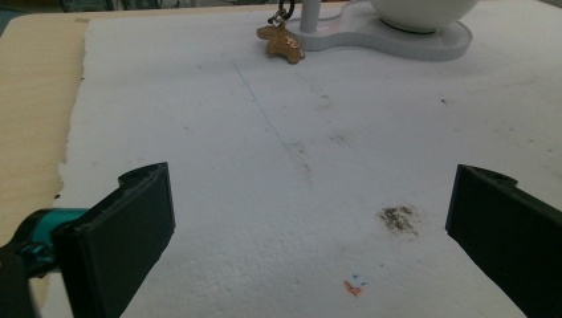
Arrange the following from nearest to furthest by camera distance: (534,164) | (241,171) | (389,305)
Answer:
(389,305), (241,171), (534,164)

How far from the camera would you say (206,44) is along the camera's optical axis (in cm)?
30.8

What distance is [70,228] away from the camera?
2.09 inches

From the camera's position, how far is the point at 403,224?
0.169 m

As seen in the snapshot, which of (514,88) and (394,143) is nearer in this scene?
(394,143)

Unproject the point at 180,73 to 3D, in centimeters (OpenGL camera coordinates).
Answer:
(-9.2, 7.8, -26.3)

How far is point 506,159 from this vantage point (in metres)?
0.219

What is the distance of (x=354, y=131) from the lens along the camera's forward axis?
226 millimetres

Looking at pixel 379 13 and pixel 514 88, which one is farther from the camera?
pixel 379 13

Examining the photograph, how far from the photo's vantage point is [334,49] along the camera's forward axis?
32.6 centimetres

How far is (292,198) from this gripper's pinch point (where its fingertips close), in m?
0.064

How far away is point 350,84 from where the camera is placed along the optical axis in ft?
0.905

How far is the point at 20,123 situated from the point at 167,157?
137mm

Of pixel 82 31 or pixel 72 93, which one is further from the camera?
pixel 82 31

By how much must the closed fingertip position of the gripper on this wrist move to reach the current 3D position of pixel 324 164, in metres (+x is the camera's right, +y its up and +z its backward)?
(0.020, 0.003, -0.084)

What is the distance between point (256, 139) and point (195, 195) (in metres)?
0.062

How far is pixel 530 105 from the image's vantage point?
0.279 metres

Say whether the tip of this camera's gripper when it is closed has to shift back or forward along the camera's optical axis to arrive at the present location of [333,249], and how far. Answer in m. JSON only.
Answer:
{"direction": "forward", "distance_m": 0.040}

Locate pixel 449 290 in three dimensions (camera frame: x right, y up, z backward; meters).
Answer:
(0.085, -0.066, -0.144)

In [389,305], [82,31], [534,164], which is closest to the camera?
[389,305]

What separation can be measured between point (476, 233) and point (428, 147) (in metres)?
0.152

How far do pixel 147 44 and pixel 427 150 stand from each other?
0.284 meters

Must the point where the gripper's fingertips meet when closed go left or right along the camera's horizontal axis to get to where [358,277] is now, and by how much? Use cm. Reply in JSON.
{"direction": "right", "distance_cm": 2.9}

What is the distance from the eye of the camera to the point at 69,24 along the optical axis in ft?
1.160

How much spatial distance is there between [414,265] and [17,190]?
0.798 feet

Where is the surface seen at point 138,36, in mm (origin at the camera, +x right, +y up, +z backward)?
(-153, 132, -307)

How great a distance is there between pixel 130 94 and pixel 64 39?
7.00 inches
